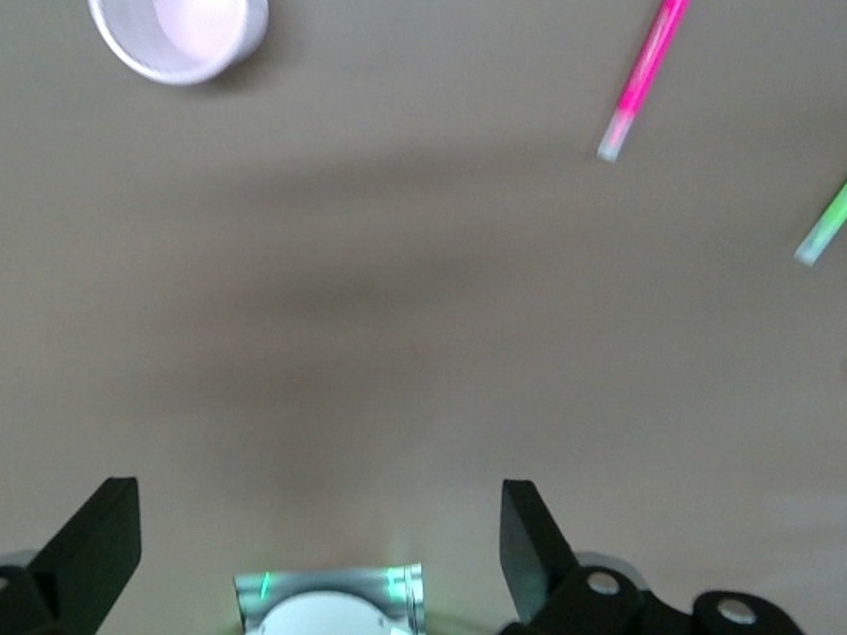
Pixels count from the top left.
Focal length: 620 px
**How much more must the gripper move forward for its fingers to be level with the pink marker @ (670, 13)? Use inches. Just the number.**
10.8

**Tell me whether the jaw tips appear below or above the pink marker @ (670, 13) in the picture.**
below

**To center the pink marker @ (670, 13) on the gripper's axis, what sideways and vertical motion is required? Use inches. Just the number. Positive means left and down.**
[-8.8, -8.3]

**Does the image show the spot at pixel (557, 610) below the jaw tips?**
yes

